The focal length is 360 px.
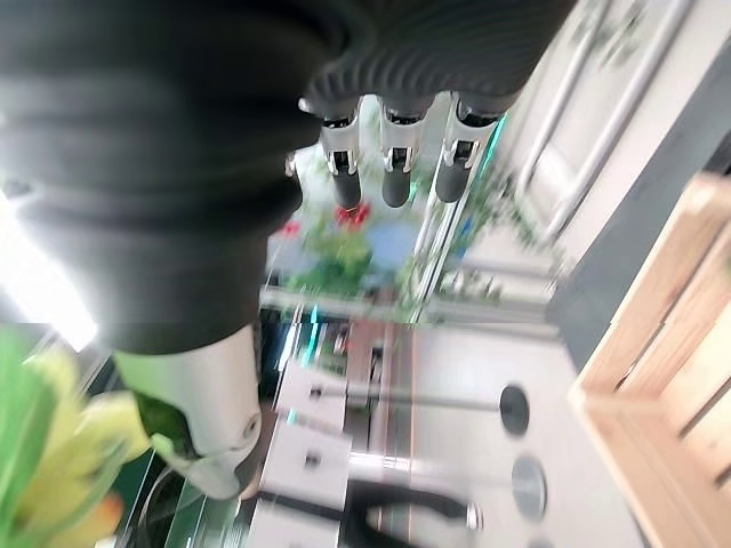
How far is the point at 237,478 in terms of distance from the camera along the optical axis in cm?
10.1

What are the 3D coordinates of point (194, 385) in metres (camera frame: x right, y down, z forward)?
(-0.033, 0.020, 0.077)

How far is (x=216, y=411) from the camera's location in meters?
0.08

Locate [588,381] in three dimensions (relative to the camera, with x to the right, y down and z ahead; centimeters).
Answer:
(30.4, 11.2, 45.5)

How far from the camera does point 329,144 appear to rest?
0.517 ft

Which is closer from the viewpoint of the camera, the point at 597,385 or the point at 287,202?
the point at 287,202

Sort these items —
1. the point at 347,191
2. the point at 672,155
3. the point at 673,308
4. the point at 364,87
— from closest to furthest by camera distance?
the point at 364,87, the point at 347,191, the point at 673,308, the point at 672,155

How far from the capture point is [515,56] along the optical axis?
0.238 ft

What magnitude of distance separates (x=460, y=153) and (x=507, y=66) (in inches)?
3.34

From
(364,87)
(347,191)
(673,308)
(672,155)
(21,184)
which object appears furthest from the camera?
(672,155)

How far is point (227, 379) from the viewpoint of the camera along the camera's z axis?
8.1 centimetres

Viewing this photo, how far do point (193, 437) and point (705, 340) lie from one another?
0.55 metres

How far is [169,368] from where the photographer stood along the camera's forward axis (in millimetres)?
74

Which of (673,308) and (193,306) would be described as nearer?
(193,306)

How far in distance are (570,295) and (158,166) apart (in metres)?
0.86

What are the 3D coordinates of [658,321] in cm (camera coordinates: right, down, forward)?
(34.8, 3.2, 40.2)

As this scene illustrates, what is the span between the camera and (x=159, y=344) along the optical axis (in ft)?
0.23

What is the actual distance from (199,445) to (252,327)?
34 millimetres

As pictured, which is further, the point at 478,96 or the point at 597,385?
the point at 597,385

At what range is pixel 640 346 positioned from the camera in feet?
1.38

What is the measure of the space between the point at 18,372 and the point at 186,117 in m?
0.17

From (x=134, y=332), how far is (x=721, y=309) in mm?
552

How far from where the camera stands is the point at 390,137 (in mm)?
160
